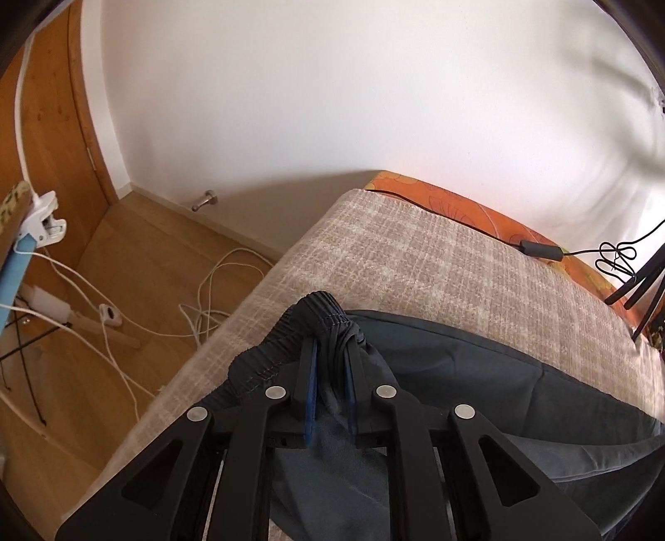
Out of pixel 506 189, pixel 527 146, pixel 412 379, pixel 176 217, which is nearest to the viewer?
pixel 412 379

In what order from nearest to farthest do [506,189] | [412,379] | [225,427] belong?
[225,427] → [412,379] → [506,189]

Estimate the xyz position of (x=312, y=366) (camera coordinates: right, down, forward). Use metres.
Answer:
(-0.006, 0.035, 0.096)

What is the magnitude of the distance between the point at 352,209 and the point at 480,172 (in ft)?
0.631

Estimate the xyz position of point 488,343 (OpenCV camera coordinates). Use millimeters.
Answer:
(123, 52, 165)

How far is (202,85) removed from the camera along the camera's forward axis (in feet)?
1.224

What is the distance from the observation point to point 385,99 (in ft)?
0.913

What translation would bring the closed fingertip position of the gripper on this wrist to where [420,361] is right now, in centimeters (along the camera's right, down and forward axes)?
(5.9, 2.0, 2.1)

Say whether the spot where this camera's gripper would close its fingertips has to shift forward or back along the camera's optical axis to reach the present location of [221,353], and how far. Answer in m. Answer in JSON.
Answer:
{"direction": "forward", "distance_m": 0.031}

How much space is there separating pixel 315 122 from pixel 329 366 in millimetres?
375

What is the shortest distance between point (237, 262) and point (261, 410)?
2.192 ft

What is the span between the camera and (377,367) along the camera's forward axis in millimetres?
92

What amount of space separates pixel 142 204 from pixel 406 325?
118.8cm

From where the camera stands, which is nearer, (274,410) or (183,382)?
(274,410)

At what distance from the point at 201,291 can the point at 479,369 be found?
648mm

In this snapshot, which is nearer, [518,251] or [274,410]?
[274,410]

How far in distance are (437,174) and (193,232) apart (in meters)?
0.751

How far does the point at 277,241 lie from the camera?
641 mm

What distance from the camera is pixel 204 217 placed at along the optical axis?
751 mm

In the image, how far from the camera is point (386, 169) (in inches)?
14.33

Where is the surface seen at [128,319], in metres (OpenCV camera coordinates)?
(-0.562, 0.121, 0.550)

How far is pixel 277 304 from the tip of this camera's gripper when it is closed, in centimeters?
7.6

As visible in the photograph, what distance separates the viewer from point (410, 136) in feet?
0.996

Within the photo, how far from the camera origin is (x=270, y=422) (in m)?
0.067

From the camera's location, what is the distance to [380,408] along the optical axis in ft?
0.238

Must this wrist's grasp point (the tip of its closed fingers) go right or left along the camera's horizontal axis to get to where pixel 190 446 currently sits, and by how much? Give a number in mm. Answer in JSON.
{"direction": "left", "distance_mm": 37}
